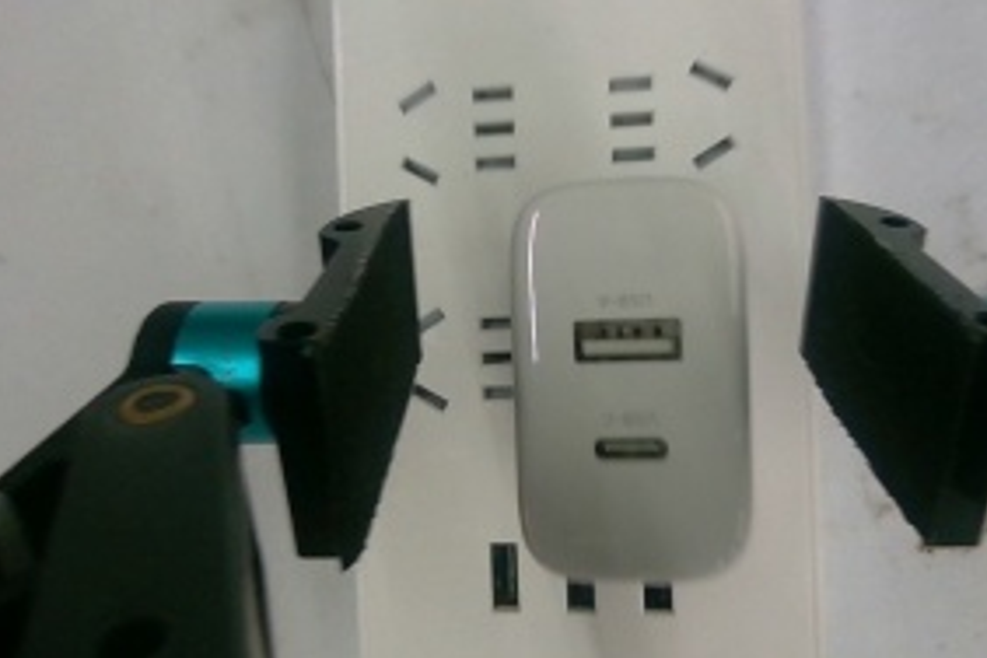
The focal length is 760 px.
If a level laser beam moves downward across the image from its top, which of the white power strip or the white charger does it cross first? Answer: The white power strip.
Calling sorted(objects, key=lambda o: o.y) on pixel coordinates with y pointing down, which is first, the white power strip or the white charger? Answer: The white power strip.
